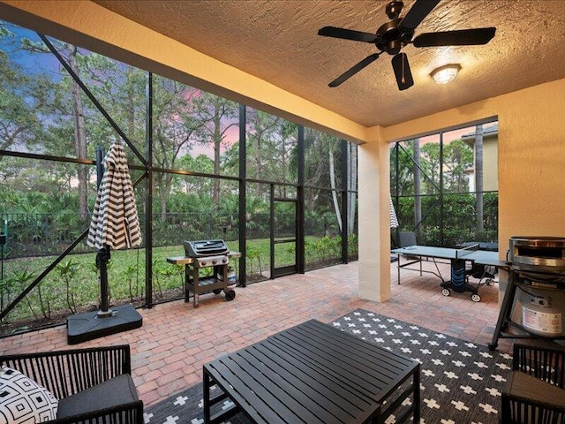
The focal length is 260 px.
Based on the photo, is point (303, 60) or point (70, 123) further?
point (70, 123)

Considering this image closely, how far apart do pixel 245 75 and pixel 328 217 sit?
5130 mm

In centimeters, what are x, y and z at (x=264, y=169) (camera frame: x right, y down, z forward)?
(-41, -96, 580)

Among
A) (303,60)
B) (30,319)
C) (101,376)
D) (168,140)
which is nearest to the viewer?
(101,376)

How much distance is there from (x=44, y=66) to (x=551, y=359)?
19.3 ft

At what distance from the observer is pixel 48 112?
3395mm

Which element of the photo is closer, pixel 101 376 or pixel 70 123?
pixel 101 376

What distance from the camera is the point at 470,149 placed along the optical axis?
12.1 meters

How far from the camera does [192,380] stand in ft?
7.78

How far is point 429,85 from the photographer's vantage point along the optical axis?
3.01 m

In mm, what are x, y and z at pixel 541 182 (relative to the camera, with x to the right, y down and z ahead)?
(2971, -339, 2963)

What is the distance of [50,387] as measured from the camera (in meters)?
1.71

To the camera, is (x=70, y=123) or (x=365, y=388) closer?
(x=365, y=388)

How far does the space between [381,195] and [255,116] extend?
10.4ft

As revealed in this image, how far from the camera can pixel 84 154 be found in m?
3.62

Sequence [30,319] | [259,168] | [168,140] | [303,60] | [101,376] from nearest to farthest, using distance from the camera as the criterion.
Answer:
1. [101,376]
2. [303,60]
3. [30,319]
4. [168,140]
5. [259,168]

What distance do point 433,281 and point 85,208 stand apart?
21.8 feet

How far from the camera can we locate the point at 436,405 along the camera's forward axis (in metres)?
2.02

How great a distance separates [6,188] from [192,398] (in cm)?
332

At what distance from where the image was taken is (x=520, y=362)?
1.79m

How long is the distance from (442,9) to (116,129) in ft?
13.6

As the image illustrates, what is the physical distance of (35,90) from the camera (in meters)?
3.31

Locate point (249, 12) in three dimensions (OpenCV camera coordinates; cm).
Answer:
(-24, -146, 190)
